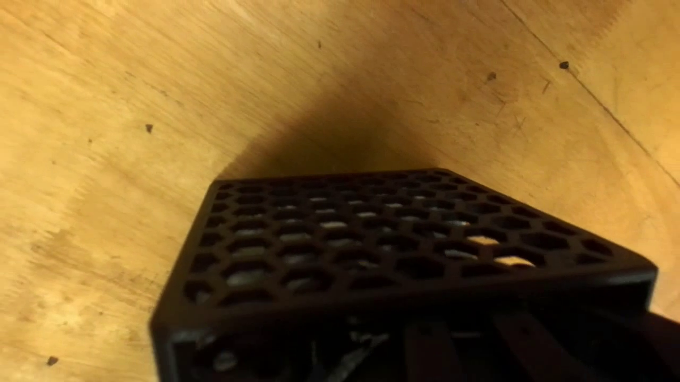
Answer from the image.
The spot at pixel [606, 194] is 0.000 meters above the work surface.
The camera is 0.210 meters above the work surface.
